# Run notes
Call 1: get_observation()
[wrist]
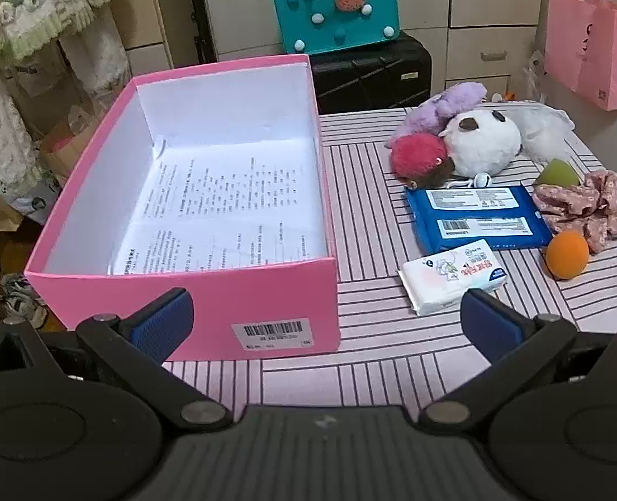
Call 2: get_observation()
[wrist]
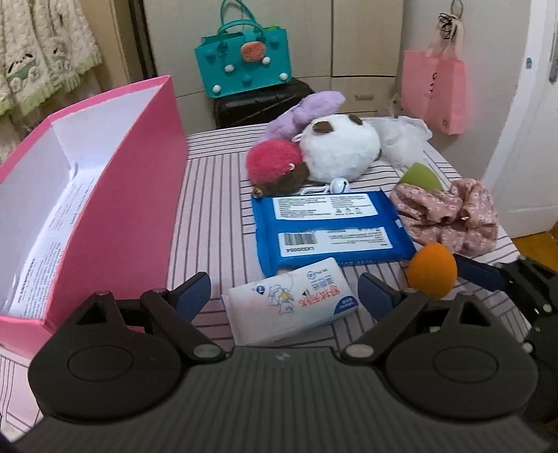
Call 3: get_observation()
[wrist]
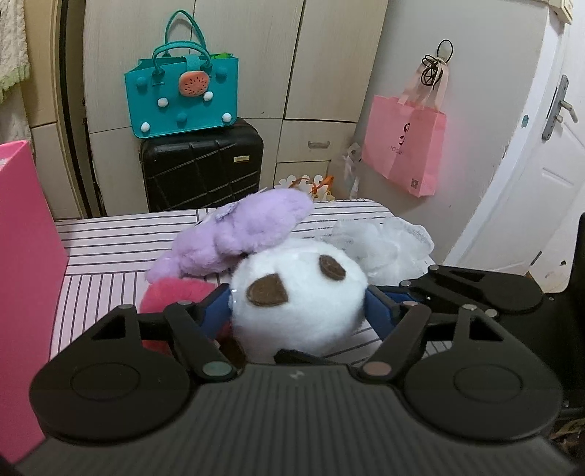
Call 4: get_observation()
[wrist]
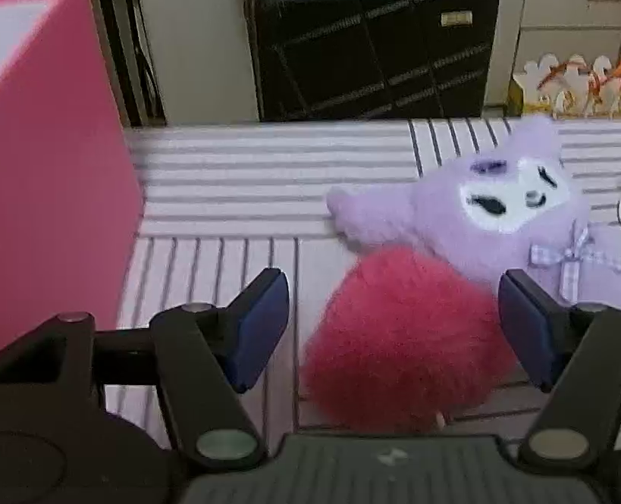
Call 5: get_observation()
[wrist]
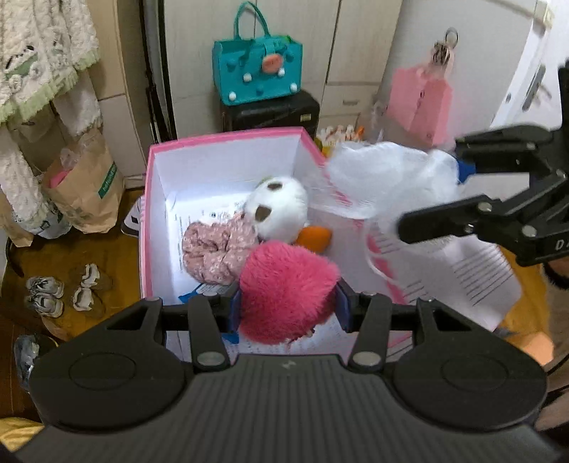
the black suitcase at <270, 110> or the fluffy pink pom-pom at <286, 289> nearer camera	fluffy pink pom-pom
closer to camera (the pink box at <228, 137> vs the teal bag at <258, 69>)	pink box
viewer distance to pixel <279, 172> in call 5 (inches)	15.3
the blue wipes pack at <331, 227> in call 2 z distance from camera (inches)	8.2
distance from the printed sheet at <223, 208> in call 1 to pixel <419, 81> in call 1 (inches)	30.6
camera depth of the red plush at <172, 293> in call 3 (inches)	5.4
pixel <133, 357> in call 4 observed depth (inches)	3.8
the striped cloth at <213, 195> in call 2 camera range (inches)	10.4
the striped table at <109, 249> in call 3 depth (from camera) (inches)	7.6
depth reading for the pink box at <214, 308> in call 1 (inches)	9.7
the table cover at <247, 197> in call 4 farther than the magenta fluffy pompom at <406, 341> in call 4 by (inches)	3.4
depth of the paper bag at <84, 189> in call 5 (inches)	28.7
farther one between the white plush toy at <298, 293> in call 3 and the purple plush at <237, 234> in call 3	purple plush
